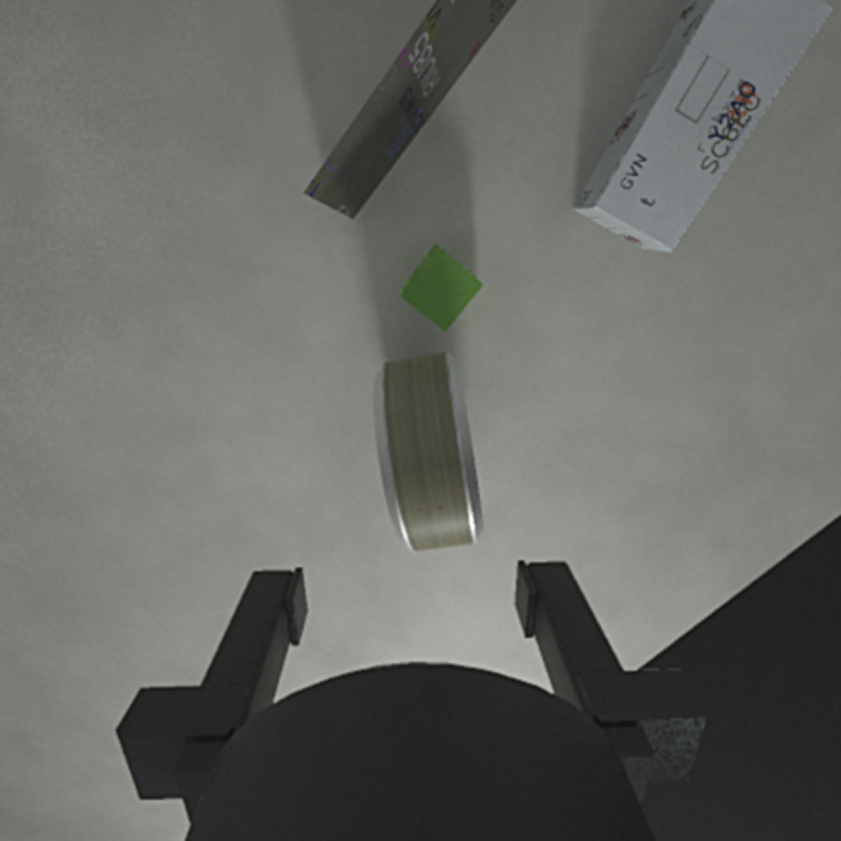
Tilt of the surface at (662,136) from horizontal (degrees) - 0 degrees
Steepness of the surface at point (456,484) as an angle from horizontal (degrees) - 9 degrees
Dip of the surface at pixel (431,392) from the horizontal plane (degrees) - 58 degrees
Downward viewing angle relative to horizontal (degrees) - 67 degrees
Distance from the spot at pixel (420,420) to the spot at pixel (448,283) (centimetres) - 7 centimeters
